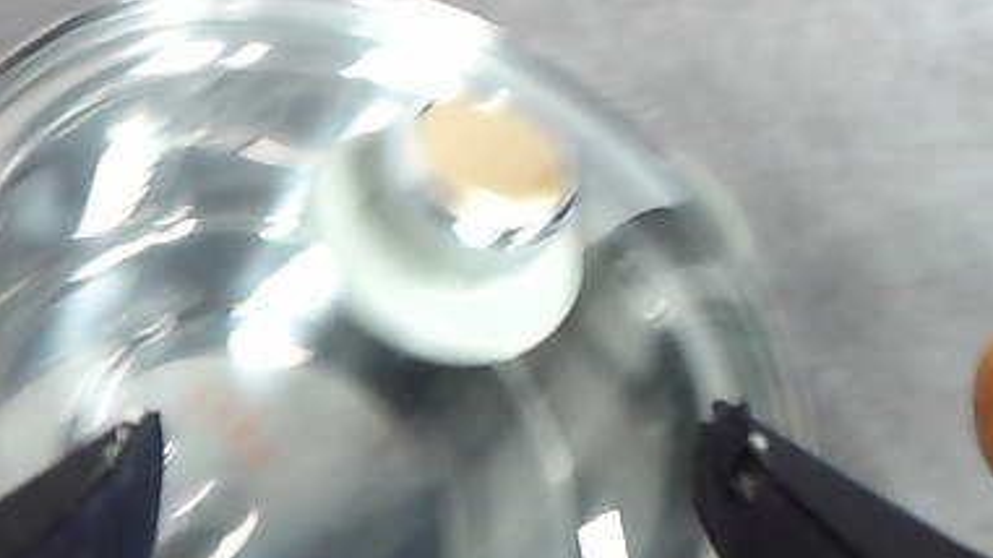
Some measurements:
How far ahead of the fingertips is the lid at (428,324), measured along the gripper's pointing direction in mm?
=> 125
